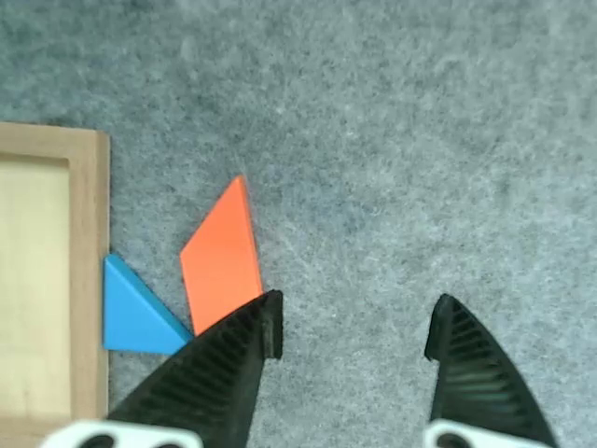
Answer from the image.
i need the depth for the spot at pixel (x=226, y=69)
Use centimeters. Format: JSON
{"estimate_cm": 14.3}
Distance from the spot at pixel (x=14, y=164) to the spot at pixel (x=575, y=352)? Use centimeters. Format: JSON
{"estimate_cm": 21.6}
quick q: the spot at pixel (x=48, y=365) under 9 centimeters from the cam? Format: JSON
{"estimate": false}
